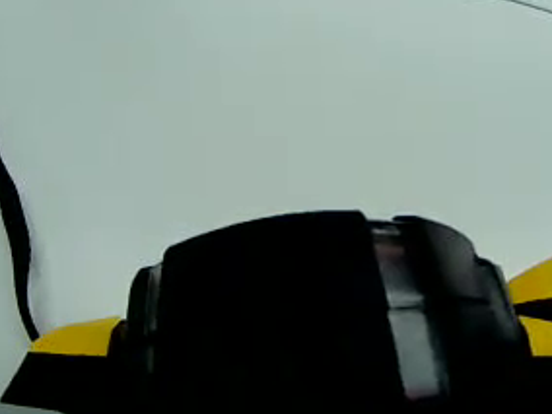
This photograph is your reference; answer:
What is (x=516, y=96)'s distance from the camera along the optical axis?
23.3 centimetres

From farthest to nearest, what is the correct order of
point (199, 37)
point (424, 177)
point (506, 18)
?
point (506, 18)
point (199, 37)
point (424, 177)

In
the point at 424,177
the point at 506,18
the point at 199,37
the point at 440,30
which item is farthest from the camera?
the point at 506,18

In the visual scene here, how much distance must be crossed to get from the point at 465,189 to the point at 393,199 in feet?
0.130

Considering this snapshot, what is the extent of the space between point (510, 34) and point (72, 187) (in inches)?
13.57

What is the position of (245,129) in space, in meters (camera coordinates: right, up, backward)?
(-0.015, 0.037, -0.194)

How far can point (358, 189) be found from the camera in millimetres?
178

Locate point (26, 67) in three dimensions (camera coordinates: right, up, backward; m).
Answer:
(-0.158, 0.077, -0.209)

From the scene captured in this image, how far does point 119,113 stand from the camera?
19.3cm

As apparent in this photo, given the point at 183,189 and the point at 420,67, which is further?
the point at 420,67

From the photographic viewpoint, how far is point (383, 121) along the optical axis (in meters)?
0.205

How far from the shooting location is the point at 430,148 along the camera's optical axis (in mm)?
197

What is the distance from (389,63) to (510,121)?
85mm

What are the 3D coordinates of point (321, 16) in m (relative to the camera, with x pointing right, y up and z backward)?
(0.030, 0.133, -0.264)

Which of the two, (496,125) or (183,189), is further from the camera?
(496,125)

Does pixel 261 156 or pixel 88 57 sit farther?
pixel 88 57

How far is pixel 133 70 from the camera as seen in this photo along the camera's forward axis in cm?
21.3

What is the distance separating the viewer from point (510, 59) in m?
0.262

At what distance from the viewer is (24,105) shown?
0.190m

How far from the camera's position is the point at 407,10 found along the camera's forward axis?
0.934 ft

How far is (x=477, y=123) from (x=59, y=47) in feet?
0.862

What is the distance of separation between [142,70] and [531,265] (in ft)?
0.734

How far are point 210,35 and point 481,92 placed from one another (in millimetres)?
177
